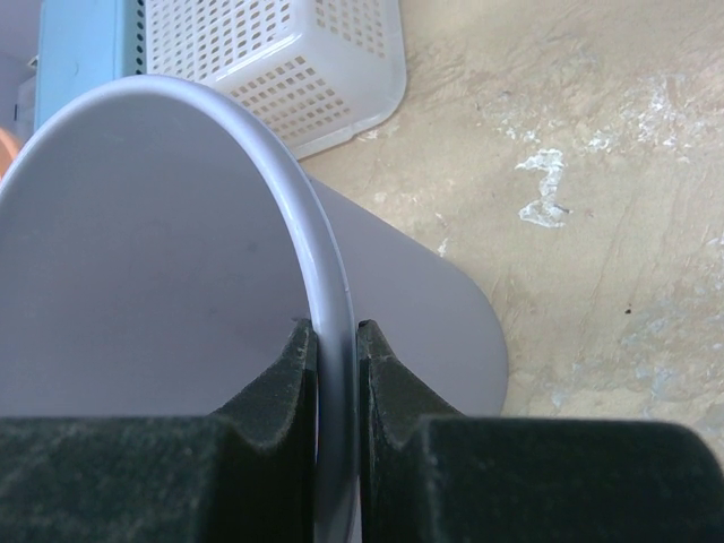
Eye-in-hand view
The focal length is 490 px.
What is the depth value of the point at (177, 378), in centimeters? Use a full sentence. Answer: The point at (177, 378) lies at roughly 27.4 cm from the camera.
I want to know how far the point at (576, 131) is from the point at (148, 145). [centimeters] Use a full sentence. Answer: distance from the point at (576, 131) to the point at (148, 145) is roughly 29.2 cm
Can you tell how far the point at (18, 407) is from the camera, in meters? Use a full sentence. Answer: Looking through the camera, the point at (18, 407) is about 0.232 m away.
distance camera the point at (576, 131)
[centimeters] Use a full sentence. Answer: From where the picture was taken, the point at (576, 131) is about 35.9 cm away.
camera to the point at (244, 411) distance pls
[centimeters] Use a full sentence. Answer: From the lens, the point at (244, 411) is about 8.0 cm away.
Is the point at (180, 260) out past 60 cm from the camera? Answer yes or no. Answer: No
